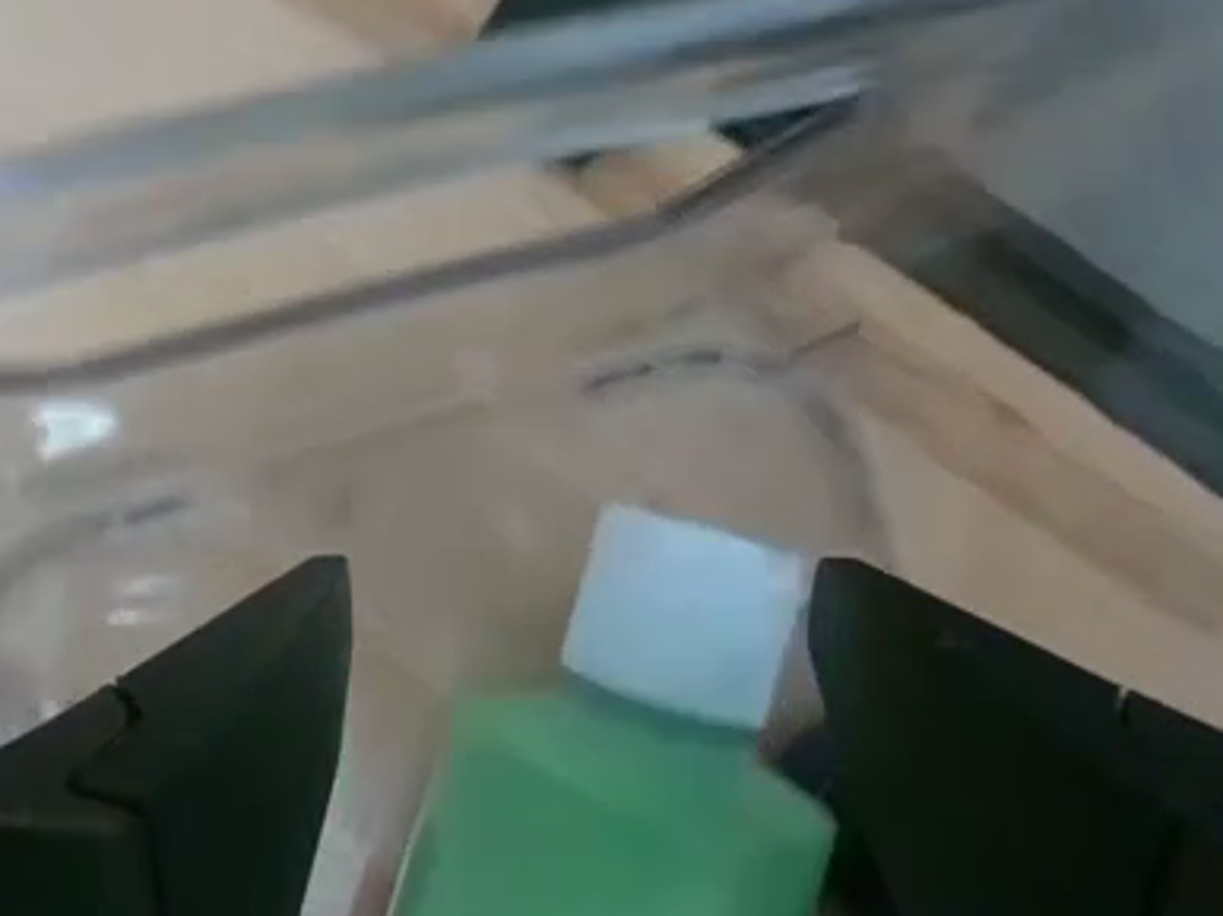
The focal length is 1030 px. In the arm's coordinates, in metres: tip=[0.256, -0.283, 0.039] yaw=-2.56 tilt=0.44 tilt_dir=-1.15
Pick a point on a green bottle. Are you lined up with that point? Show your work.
Green bottle: at (606, 822)
Where the gripper would land: (574, 581)
Offset right in the image ≈ 0.002 m
Offset up in the image ≈ -0.025 m
Image right, in the arm's axes = (cos(yaw), sin(yaw)) = (cos(-2.56), sin(-2.56)) = (-0.836, -0.549)
Image up, in the arm's axes = (-sin(yaw), cos(yaw)) = (0.549, -0.836)
Move = offset right × image right + offset up × image up = 0.002 × (-0.836, -0.549) + (-0.025) × (0.549, -0.836) = (-0.015, 0.020) m
New position = tip + move = (0.256, -0.283) + (-0.015, 0.020) = (0.241, -0.263) m
Distance to move = √((-0.015)² + 0.020²) = 0.025 m
Lined up (within 0.02 m)? 0.025 ≥ 0.02, so no
